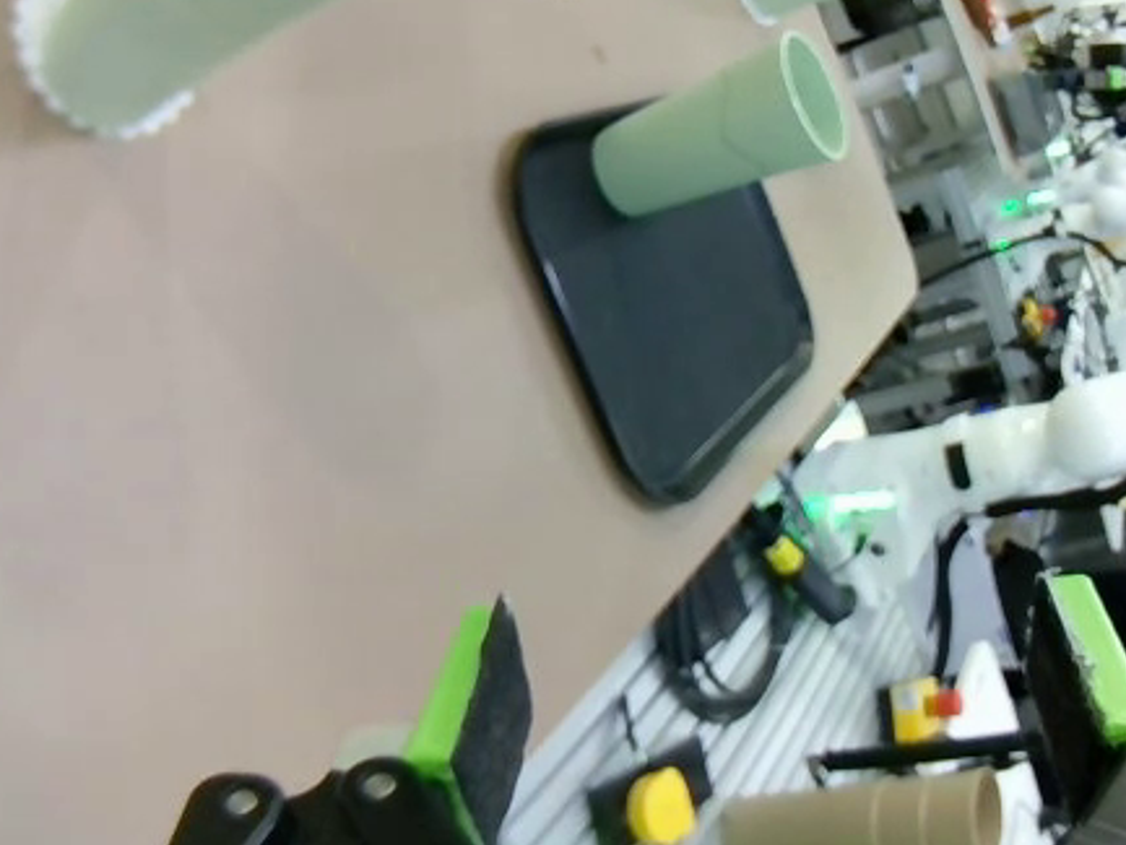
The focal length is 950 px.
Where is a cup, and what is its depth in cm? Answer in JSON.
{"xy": [765, 118], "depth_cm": 56.4}
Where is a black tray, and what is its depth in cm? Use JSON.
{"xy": [677, 305], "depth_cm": 69.3}
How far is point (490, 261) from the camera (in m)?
0.532
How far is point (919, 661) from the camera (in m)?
1.245
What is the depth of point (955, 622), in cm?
132.3
